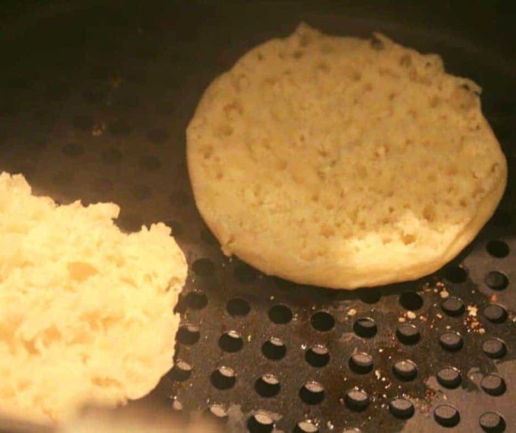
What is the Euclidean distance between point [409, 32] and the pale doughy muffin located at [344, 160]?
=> Approximately 0.058 m.
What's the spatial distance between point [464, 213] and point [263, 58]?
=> Approximately 0.079 m.
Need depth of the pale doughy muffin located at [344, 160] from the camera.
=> Approximately 0.352 m.
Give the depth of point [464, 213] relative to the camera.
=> Approximately 0.343 m.
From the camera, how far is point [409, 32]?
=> Approximately 0.386 m.
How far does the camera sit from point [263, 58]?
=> Approximately 0.374 m.
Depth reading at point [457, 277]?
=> Approximately 0.343 m.
